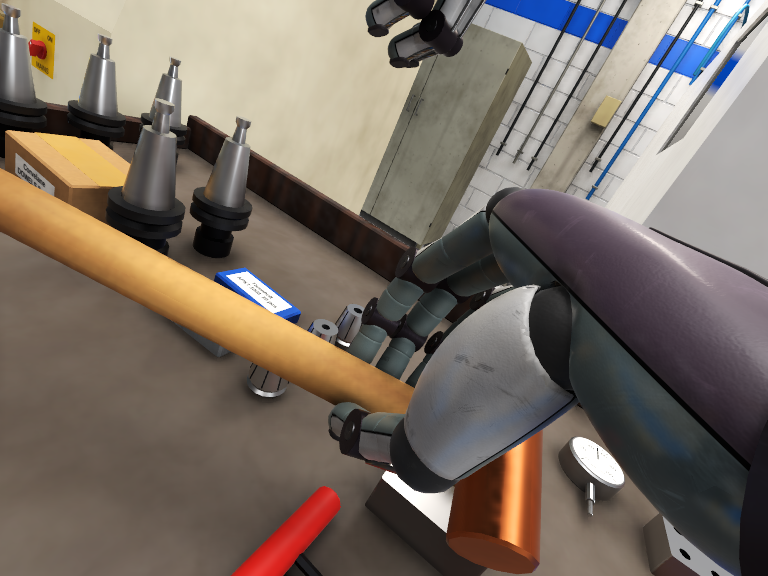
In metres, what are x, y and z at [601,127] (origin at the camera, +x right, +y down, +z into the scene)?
(1.717, -1.267, 3.118)

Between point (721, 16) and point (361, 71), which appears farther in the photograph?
point (721, 16)

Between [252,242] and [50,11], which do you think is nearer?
[252,242]

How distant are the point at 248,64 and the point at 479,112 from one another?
2.305 metres

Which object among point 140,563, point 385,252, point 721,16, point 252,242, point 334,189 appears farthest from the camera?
point 721,16

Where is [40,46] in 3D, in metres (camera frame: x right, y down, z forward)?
(-0.817, -0.574, 0.940)

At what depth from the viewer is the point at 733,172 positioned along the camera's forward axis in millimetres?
633

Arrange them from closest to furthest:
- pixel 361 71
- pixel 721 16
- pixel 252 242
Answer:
pixel 252 242 < pixel 361 71 < pixel 721 16

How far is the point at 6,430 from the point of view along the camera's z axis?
0.719ft

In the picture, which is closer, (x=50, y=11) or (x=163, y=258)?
(x=163, y=258)

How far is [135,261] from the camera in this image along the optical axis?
0.541ft

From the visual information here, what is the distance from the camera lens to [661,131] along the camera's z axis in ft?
6.537

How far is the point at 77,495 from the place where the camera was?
0.678 feet

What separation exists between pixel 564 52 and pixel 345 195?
8.404ft

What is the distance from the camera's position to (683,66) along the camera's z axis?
292.3 centimetres

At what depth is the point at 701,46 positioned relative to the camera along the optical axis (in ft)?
9.373

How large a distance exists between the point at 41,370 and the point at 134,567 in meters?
0.146

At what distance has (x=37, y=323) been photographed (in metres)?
0.286

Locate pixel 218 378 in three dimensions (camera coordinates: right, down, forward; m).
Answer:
(-0.130, 0.071, 0.311)

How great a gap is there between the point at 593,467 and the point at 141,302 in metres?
0.400

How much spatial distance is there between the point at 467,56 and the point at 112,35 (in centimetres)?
274.4

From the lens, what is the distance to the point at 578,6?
123.54 inches

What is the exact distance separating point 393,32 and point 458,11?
1.666 meters
